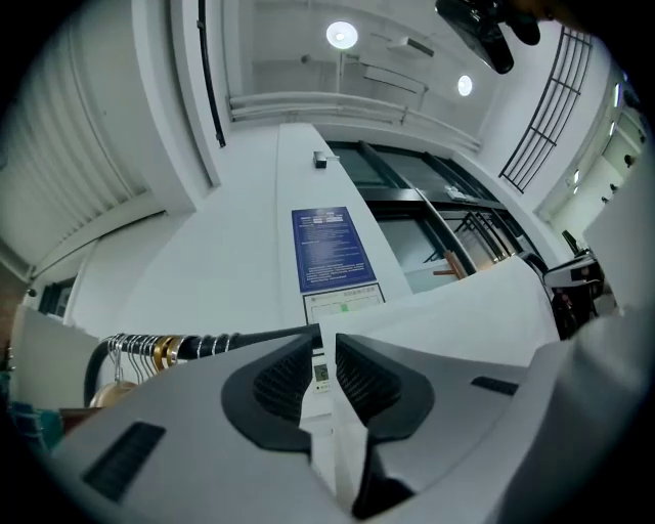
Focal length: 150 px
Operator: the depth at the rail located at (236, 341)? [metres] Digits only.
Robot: 0.126
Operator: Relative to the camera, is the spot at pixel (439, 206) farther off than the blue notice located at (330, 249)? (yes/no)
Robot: yes
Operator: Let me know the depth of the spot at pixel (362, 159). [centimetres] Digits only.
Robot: 242.1
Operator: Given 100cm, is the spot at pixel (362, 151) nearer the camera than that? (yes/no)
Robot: no
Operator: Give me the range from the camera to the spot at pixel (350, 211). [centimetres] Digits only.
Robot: 81.6
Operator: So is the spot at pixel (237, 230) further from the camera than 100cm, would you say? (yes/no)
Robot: no
